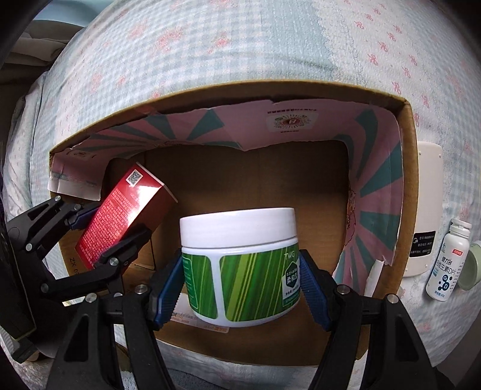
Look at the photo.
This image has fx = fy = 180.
The cardboard box near (304, 176) is the target. Does the white lid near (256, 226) need to go farther from the camera or closer to it to reach it? Answer with one word.
Farther
For grasp planning: is the width of the white lid less than 28 mm? True or false?
True
